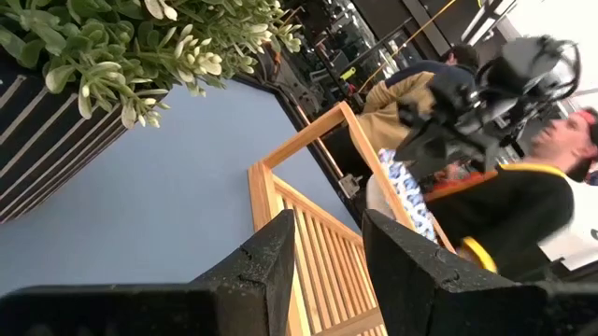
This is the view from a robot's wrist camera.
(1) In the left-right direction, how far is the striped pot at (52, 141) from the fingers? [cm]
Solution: left by 11.2 cm
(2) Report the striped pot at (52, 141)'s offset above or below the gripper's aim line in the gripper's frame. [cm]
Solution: up by 2.5 cm
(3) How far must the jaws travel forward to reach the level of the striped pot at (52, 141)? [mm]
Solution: approximately 22 mm
